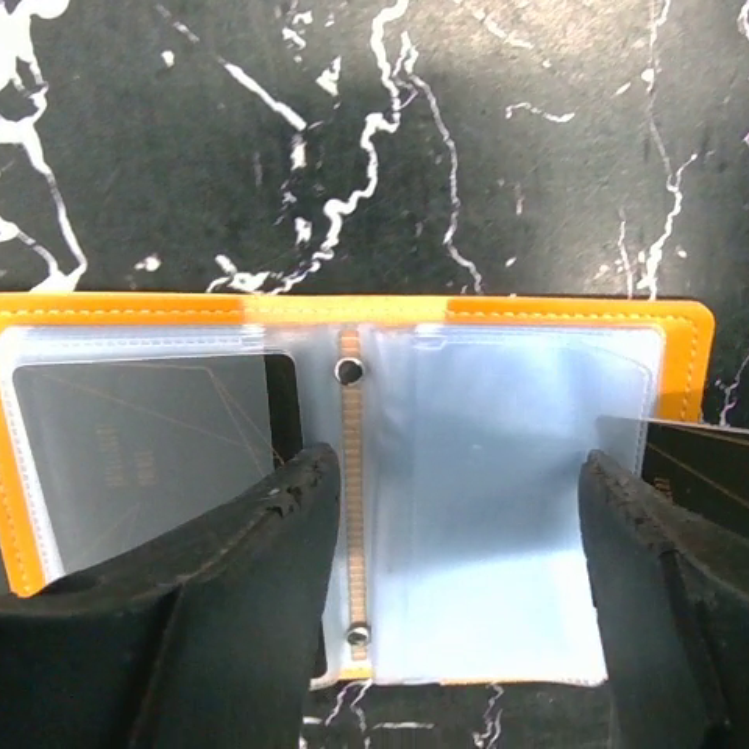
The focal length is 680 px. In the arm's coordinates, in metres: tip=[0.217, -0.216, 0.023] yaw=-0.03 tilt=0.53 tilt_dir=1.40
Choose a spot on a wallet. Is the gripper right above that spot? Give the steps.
Wallet: at (462, 394)
Where the gripper would land: (454, 452)
Error right in the picture ≈ 0.002 m
Error up in the picture ≈ 0.014 m
Picture right, in the arm's axes = (cos(yaw), sin(yaw)) = (cos(-0.03), sin(-0.03)) = (1.000, -0.030)
Picture up, in the arm's axes = (-sin(yaw), cos(yaw)) = (0.030, 1.000)
Move = error right × picture right + error up × picture up = 0.002 × (1.000, -0.030) + 0.014 × (0.030, 1.000) = (0.002, 0.014) m
New position = tip + move = (0.217, -0.216) + (0.002, 0.014) = (0.219, -0.202) m
Distance to move = √(0.002² + 0.014²) = 0.014 m
Lined up (within 0.02 m)? 0.014 < 0.02, so yes
